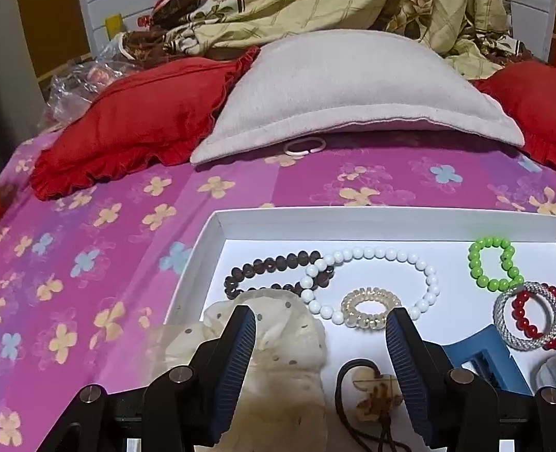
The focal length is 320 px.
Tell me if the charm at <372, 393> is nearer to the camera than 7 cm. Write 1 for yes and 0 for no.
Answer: 0
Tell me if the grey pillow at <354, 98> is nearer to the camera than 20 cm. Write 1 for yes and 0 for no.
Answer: 0
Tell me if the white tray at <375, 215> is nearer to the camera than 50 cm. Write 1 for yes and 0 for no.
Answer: 1
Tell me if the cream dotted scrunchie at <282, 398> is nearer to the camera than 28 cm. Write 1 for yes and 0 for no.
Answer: 1
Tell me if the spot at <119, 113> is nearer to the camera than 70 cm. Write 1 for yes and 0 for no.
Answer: 1
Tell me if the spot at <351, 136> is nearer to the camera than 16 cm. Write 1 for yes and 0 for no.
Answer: 0
